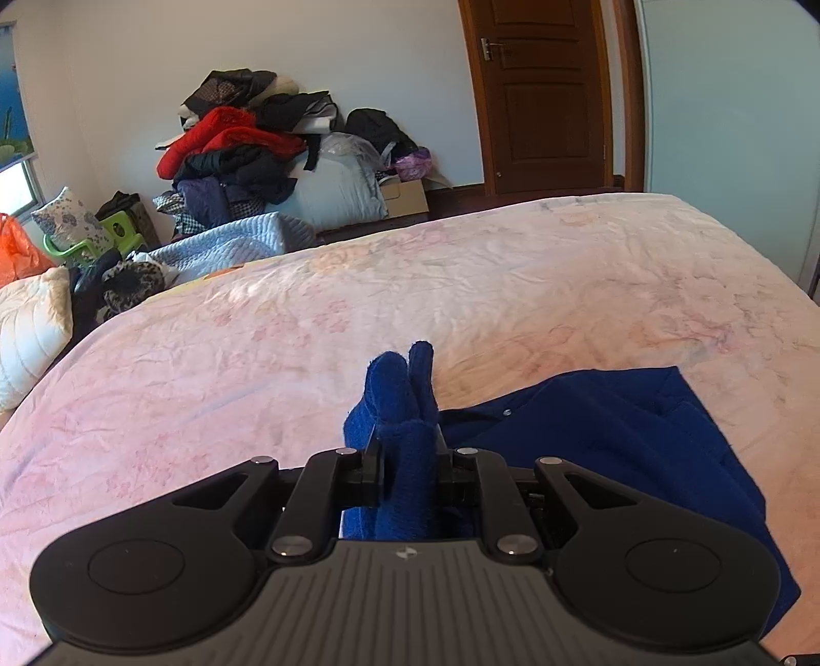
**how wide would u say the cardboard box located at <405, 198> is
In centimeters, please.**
21.4 centimeters

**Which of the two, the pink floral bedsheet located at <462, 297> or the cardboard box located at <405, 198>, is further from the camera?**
the cardboard box

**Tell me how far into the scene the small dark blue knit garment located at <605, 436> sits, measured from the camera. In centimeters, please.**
24.8 centimeters

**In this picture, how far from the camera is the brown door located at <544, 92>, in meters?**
1.862 meters

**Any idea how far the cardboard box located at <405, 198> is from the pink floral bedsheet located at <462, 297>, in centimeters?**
160.8 centimeters

